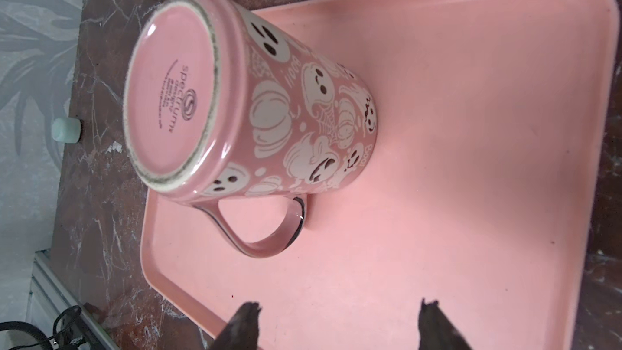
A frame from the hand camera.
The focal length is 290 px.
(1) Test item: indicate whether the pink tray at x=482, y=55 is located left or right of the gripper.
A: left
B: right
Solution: B: right
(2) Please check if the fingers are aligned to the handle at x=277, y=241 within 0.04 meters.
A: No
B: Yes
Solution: A: No
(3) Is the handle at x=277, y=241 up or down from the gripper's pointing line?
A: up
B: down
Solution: B: down
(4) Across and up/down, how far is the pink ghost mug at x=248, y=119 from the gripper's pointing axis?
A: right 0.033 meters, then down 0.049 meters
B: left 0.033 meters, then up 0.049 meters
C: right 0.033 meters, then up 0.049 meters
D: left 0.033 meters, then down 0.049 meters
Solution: B: left 0.033 meters, then up 0.049 meters
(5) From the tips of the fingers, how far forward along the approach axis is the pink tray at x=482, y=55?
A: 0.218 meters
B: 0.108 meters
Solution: B: 0.108 meters
